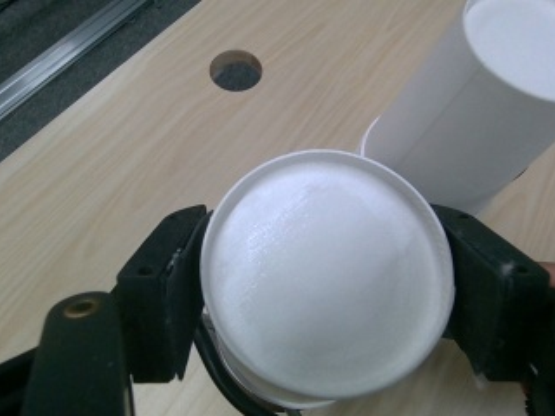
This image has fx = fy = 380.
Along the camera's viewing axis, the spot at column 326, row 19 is 38 centimeters out.
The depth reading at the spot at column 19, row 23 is 115 centimeters.
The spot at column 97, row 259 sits 28 centimeters from the camera.
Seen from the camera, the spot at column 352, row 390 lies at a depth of 7 centimeters.
